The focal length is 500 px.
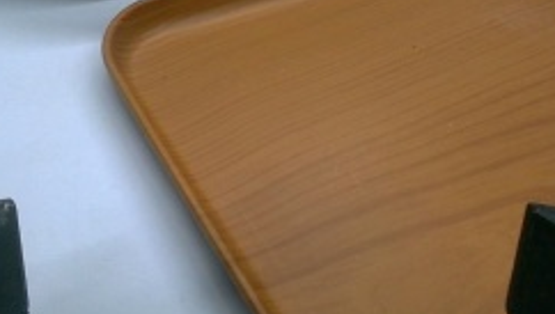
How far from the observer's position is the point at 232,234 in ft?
0.517

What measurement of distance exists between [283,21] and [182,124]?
0.081 m

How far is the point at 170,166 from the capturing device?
0.166 metres

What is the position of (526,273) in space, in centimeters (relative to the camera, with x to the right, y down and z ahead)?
(4.4, 2.1, 9.3)

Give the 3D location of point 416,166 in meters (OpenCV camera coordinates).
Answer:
(0.051, 0.004, 0.193)

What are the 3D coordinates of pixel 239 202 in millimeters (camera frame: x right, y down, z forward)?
(-13, 15, 166)

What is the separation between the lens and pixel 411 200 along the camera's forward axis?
0.599 feet

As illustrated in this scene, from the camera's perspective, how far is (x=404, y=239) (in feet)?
0.562

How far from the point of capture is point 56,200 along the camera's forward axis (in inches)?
6.24

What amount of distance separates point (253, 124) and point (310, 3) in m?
0.087

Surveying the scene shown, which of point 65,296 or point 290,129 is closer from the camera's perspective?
point 65,296

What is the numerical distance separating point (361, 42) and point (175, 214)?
12.3 centimetres

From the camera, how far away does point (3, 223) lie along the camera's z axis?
0.076 m

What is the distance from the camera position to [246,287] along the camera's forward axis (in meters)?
0.143

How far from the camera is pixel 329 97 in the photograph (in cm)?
20.8

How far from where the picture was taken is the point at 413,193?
18.5 centimetres

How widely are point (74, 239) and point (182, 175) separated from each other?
0.136 feet

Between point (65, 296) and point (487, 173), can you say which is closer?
point (65, 296)

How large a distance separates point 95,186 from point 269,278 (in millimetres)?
67

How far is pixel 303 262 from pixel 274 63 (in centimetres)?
9.3
